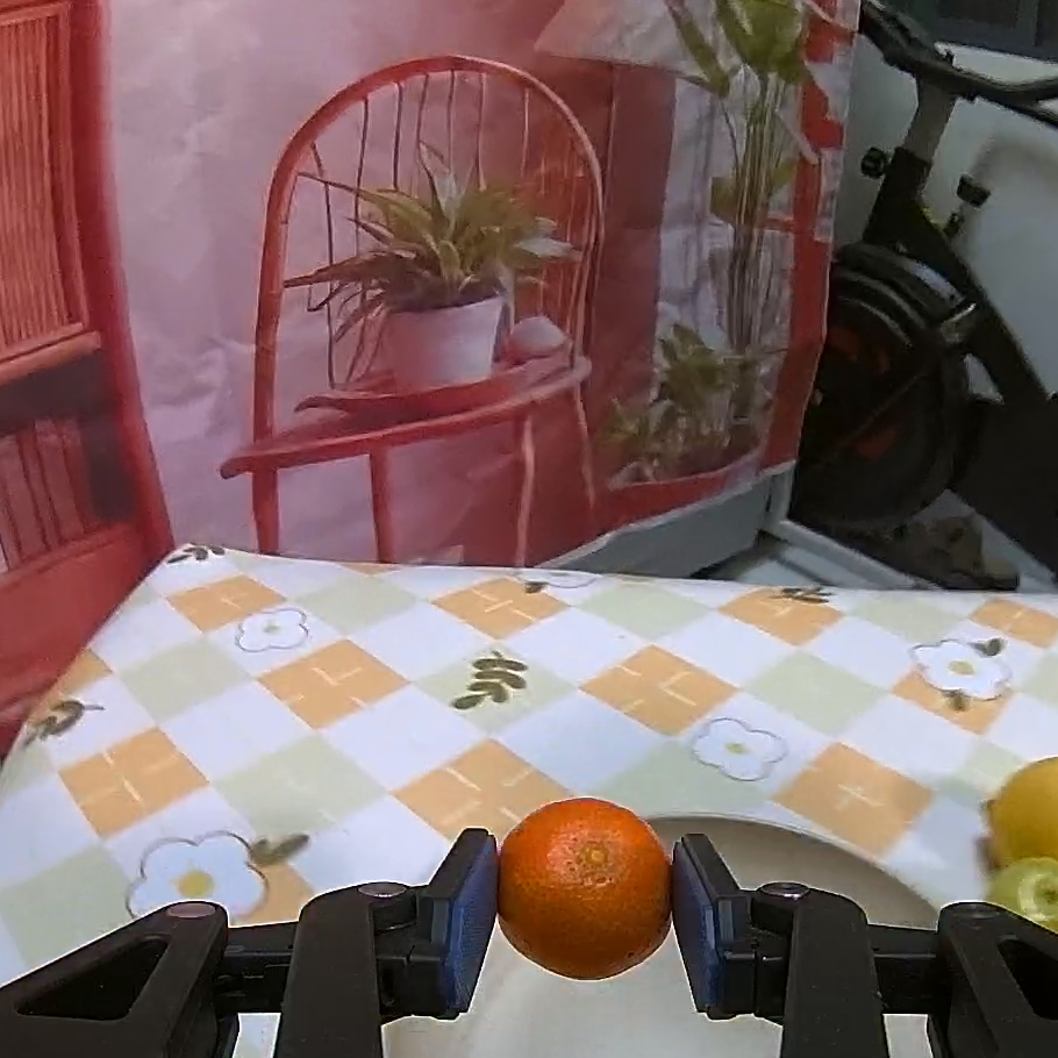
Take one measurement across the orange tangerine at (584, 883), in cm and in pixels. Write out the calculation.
Physical span ≈ 3.2 cm
Endpoints: (584, 799), (584, 980)
Span in pixels = 980 − 799 = 181 px
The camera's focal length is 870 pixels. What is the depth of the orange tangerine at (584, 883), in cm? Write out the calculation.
Distance = focal length × physical span / span in pixels = 870 × 3.2 / 181 = 15.4 cm
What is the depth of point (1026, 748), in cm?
39.1
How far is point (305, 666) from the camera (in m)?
0.420
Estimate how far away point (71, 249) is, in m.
0.512
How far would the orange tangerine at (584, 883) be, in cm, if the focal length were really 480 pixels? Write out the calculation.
Distance = focal length × physical span / span in pixels = 480 × 3.2 / 181 = 8.5 cm
